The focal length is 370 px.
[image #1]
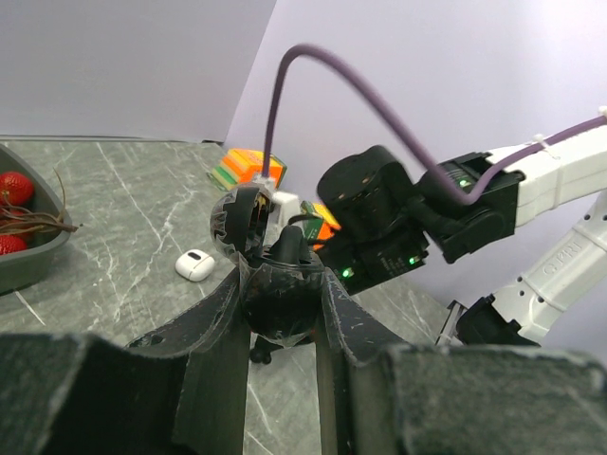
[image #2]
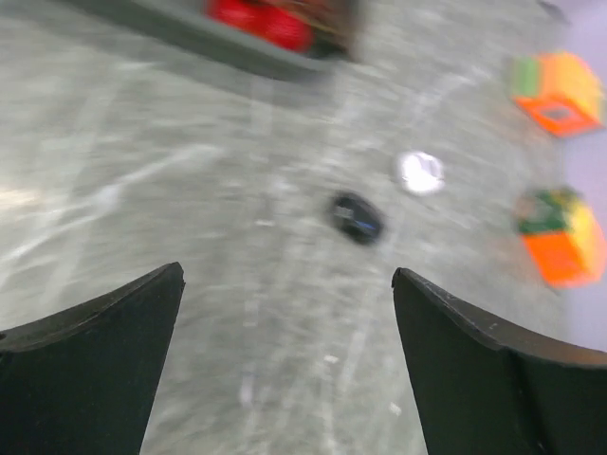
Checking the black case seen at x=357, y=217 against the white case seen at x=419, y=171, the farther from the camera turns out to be the white case.
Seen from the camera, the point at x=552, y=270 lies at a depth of 57.0 cm.
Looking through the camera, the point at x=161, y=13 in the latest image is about 22.7 cm away.
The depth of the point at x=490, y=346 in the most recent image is 7.5 cm.
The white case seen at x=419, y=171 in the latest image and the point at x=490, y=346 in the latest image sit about 35.1 cm from each other.
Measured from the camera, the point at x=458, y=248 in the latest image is 47.1 cm away.
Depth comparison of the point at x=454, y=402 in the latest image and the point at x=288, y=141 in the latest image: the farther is the point at x=288, y=141 in the latest image.
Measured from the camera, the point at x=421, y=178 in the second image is 40.5 cm away.
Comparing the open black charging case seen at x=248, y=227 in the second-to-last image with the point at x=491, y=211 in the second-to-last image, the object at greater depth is the point at x=491, y=211 in the second-to-last image.
